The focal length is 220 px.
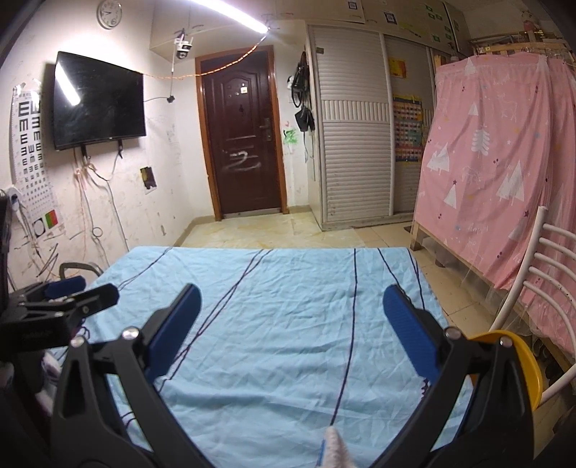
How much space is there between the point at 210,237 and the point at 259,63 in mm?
2047

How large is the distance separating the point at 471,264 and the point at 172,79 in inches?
126.78

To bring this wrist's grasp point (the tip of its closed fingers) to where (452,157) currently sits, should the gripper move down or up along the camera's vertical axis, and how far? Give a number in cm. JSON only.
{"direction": "up", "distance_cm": 50.1}

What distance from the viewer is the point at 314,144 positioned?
1.949m

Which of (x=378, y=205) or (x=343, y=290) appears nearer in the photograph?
(x=343, y=290)

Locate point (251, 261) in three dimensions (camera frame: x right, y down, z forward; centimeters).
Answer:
(-6.7, 5.7, 36.0)

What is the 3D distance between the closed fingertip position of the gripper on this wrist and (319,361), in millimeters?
110

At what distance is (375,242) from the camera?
6.156 ft

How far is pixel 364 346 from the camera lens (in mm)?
193

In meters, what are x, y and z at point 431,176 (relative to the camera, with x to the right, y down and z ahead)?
(1.010, -0.370, 1.349)

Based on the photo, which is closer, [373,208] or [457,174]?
[457,174]

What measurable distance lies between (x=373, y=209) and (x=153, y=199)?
6.855ft

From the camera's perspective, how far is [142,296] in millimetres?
279

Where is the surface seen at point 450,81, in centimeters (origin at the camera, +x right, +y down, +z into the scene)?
(113.1, -104.3, 100.9)

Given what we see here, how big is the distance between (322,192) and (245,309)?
1.839m

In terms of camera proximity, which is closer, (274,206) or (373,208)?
(373,208)

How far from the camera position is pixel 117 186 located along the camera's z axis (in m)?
1.142

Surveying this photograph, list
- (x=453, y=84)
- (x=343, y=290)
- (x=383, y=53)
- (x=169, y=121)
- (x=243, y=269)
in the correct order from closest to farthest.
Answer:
(x=343, y=290) → (x=243, y=269) → (x=453, y=84) → (x=383, y=53) → (x=169, y=121)

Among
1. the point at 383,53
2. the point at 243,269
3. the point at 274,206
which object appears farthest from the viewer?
the point at 274,206

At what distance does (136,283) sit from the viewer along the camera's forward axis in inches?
12.06

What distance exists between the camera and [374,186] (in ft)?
6.649

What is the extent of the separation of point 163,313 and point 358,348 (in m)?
0.187

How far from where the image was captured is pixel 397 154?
1.957 m

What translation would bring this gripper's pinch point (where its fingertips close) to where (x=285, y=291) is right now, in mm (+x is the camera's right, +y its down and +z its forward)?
(-10, 49, 157)

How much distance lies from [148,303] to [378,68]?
2310mm

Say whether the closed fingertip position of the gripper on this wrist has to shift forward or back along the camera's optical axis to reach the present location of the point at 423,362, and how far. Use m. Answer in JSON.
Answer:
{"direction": "back", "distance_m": 0.067}

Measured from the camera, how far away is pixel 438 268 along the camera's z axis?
139.1 cm
